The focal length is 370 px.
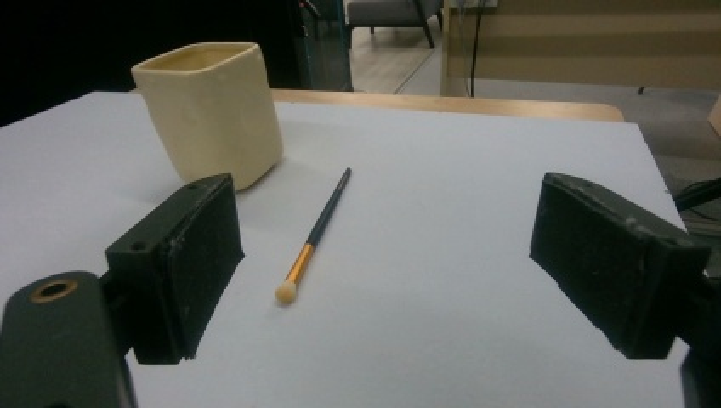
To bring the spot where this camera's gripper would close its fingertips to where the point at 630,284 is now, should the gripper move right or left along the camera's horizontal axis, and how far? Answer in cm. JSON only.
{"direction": "right", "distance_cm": 4.3}

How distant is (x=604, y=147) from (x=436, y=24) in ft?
12.515

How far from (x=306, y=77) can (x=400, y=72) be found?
4.096 ft

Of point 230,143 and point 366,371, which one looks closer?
point 366,371

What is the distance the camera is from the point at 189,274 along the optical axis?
0.075 meters

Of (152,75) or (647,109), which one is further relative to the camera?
(647,109)

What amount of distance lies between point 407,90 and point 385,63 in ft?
2.261

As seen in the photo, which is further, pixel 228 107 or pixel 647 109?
pixel 647 109

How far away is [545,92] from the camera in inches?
87.44

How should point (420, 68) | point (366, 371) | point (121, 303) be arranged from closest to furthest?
point (121, 303)
point (366, 371)
point (420, 68)

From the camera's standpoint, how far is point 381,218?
0.933 ft

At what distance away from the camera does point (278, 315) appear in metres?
0.220

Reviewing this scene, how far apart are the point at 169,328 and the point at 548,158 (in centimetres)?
33.3

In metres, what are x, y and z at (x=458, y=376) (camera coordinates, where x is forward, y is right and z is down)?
(0.178, 0.048, 0.084)

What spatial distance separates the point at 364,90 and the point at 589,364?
2.511 meters

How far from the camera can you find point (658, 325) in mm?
69

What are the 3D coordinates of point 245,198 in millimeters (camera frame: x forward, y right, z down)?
(328, -101, -5)

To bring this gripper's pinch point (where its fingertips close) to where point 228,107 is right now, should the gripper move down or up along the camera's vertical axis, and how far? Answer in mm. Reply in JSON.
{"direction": "up", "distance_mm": 81}

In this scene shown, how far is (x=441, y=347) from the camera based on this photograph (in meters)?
0.192

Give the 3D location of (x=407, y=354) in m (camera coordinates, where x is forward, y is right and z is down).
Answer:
(0.191, 0.024, 0.078)

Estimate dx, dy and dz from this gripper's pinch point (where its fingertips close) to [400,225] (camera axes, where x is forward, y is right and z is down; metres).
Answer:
(0.163, 0.021, 0.009)

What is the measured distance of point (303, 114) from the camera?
468 millimetres

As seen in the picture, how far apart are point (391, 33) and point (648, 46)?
3011mm

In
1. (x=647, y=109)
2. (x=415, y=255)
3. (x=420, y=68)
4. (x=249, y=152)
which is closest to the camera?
(x=415, y=255)

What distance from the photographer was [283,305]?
226mm

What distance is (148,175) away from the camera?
1.242ft

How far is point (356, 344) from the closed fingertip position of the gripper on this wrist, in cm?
11.1
